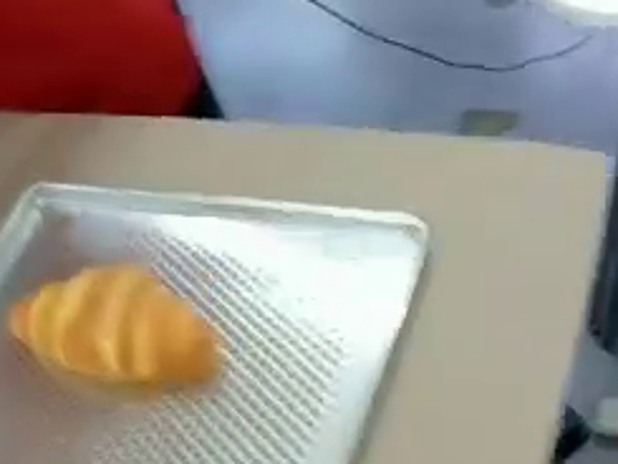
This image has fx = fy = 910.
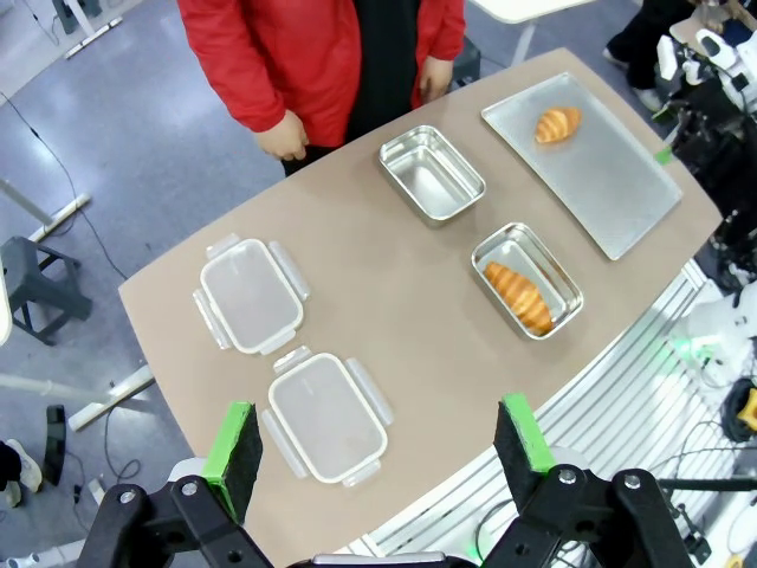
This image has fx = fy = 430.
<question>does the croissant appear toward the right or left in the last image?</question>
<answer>Right</answer>
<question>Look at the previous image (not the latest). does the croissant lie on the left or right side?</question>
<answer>Left</answer>
